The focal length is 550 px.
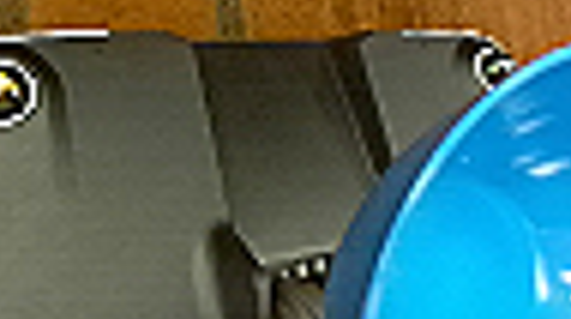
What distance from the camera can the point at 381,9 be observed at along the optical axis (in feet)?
3.33

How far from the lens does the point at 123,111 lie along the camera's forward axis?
1.491 ft

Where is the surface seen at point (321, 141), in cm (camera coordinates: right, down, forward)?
(3.7, -1.9, 57.5)

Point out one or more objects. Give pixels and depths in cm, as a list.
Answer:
- blue bowl (555, 249): 19.7 cm

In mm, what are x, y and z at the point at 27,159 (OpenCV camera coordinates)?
(-202, 0, 411)

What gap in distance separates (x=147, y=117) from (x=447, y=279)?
1.099ft

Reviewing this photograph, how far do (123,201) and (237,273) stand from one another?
4.29 inches

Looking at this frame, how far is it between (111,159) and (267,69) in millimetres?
215

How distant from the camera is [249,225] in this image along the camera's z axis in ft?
1.66

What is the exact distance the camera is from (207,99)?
533 mm

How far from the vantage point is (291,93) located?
58.4 centimetres

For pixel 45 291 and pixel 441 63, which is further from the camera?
pixel 441 63

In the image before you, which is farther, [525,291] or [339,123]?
[339,123]

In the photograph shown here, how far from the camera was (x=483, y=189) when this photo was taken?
18.5cm

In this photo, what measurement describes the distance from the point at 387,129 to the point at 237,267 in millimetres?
232

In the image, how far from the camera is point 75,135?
0.43 m

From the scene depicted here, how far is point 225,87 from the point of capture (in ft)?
1.80

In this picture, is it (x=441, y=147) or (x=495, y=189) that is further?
(x=495, y=189)
